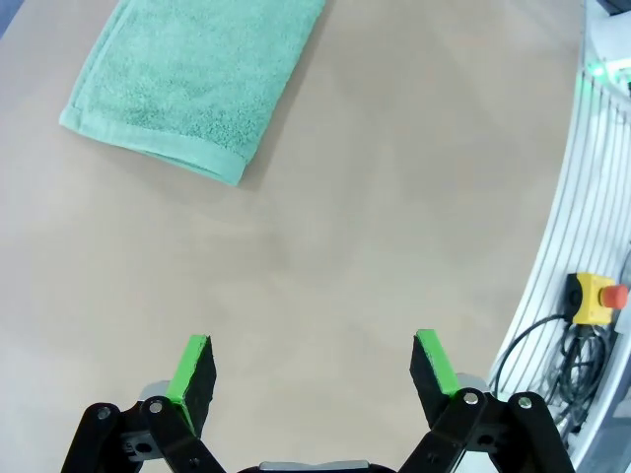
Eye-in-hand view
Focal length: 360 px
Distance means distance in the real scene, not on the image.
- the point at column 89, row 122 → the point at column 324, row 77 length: 199 millimetres.
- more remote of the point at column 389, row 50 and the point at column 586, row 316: The point at column 586, row 316.
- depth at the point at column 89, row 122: 242 millimetres.
